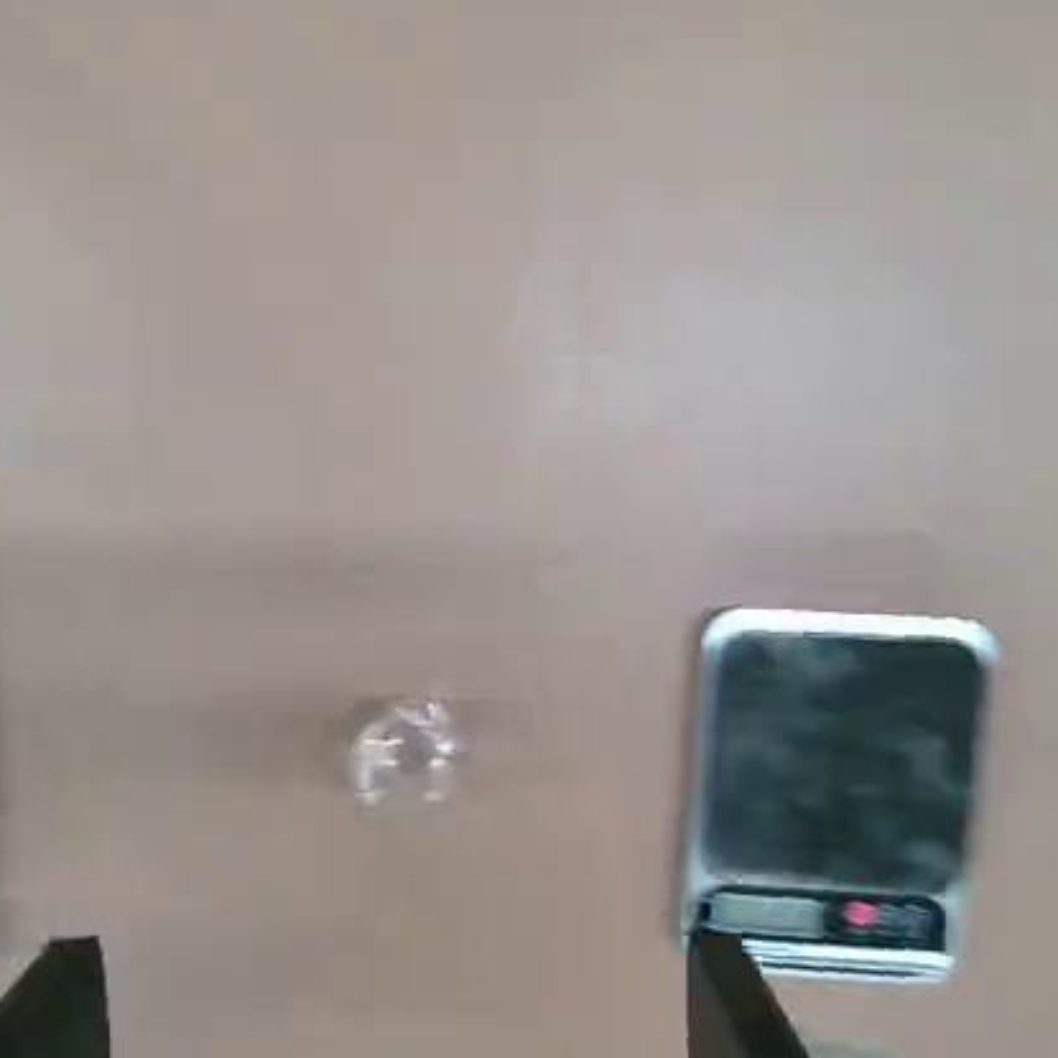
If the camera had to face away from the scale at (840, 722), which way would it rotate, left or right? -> left
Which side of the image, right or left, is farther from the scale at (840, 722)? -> left
